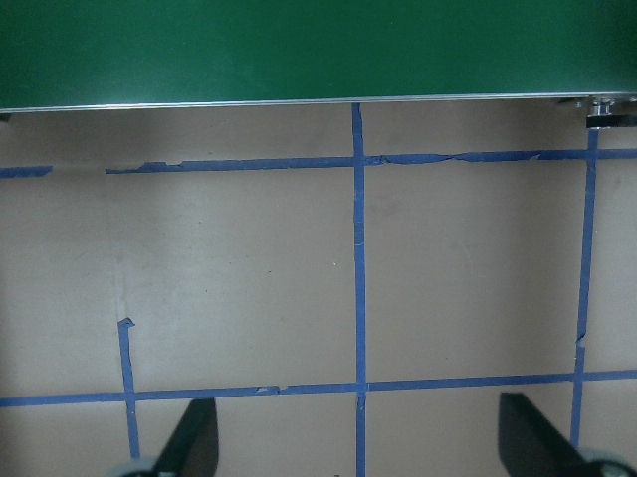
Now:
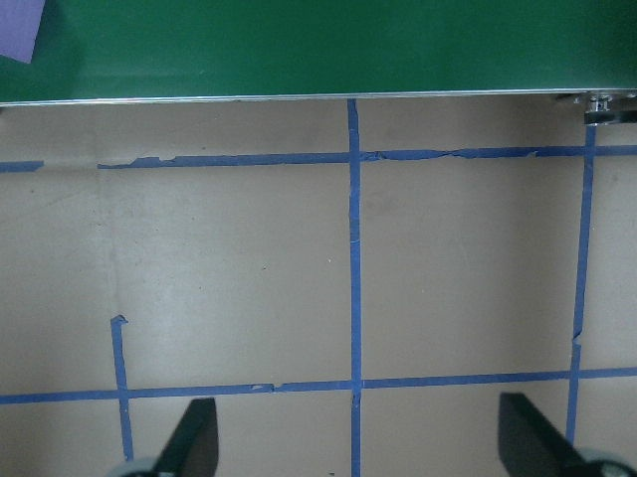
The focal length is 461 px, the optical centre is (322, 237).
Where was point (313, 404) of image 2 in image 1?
[318, 407]
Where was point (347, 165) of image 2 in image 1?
[352, 169]
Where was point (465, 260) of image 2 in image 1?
[469, 263]
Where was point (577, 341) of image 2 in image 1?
[581, 343]
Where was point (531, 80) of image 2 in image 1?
[534, 85]
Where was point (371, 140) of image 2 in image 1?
[375, 144]
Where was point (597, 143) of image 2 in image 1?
[600, 147]
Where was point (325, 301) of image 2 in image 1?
[330, 304]
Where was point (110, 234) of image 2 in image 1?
[118, 237]
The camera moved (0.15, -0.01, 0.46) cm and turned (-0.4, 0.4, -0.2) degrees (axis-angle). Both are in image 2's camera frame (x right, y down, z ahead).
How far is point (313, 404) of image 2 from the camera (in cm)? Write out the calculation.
In image 1: (318, 407)
Lens distortion: small
Without the rotation = (318, 407) rotated by (0.4, -0.4, 0.2) degrees = (314, 403)
Shift in x = 314 − 313 = 1 px, too small to triangulate
Estimated depth ≈ 50.0 cm
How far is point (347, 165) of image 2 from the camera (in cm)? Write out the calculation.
In image 1: (352, 169)
Lens distortion: small
Without the rotation = (352, 169) rotated by (0.4, -0.4, 0.2) degrees = (349, 166)
Shift in x = 349 − 347 = 2 px, too small to triangulate
Estimated depth ≈ 46.0 cm
